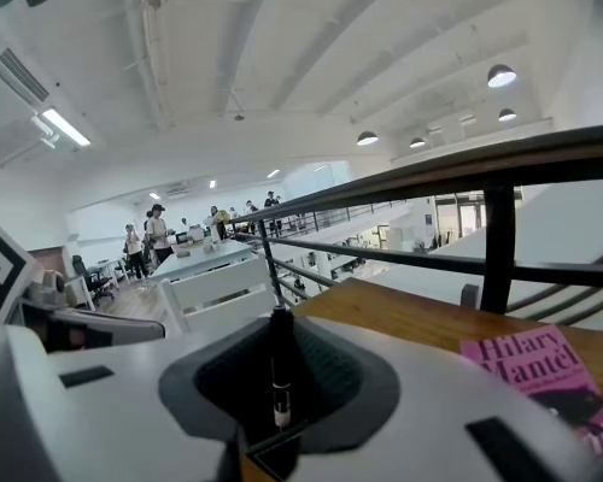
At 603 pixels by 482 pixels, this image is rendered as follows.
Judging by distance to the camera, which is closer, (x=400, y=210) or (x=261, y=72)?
(x=261, y=72)

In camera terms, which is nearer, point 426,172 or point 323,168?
point 426,172

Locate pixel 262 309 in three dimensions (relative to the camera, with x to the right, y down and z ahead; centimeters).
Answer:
(-14.4, 25.9, 65.7)

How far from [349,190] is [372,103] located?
4816 mm

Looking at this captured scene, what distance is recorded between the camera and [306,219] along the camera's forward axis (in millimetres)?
4981

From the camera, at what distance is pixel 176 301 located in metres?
0.502

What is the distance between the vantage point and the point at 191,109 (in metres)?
2.572

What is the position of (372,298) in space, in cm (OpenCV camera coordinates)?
(17.1, 13.9, 42.4)

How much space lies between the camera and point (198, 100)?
2.444 meters

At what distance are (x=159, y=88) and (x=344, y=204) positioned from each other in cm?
329.5

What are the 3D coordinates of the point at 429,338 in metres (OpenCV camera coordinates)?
(0.217, 0.164, 0.258)

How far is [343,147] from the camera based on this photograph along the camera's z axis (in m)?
4.541

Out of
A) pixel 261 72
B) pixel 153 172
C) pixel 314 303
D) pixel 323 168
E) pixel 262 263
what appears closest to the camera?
pixel 314 303

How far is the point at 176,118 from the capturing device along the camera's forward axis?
103.42 inches

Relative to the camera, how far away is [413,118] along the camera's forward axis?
417.6 cm

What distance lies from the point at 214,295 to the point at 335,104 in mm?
4596

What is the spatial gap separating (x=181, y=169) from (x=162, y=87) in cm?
162.1

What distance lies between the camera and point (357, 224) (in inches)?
196.40

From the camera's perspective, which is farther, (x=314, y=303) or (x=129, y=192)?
(x=129, y=192)

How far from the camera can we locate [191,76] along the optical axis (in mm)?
1860

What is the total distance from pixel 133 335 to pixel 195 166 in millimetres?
3971

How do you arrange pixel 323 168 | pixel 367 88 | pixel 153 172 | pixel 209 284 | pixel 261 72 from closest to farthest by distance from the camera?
pixel 209 284 → pixel 261 72 → pixel 153 172 → pixel 367 88 → pixel 323 168

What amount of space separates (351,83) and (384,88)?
0.818 metres
